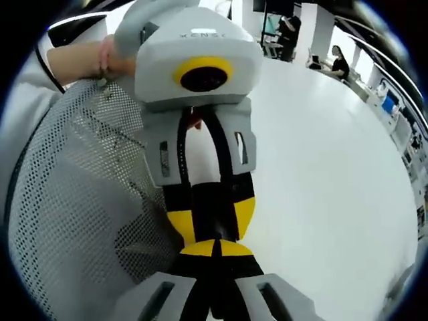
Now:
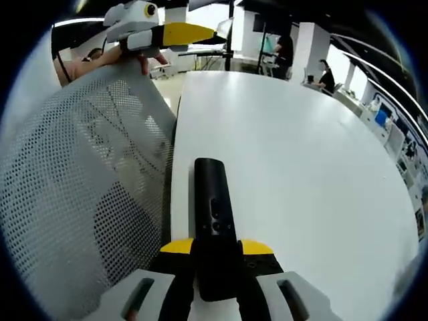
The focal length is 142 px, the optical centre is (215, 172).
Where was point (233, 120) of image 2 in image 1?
hidden
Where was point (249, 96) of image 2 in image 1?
[252, 83]
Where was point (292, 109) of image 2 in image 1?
[298, 97]
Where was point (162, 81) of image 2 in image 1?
hidden
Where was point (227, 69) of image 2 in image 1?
hidden
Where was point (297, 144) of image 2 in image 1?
[303, 140]
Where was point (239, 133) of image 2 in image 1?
hidden
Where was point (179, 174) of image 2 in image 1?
hidden
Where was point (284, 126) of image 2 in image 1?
[289, 119]
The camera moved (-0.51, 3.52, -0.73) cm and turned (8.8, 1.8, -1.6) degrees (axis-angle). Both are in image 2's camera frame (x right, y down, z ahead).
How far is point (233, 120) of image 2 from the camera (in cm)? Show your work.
Match in image 1: hidden, so can't triangulate
Estimated depth ~ 26.5 cm
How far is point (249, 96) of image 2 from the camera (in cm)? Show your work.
Match in image 1: (252, 83)
Lens distortion: too large to triangulate
Estimated depth ~ 36.4 cm
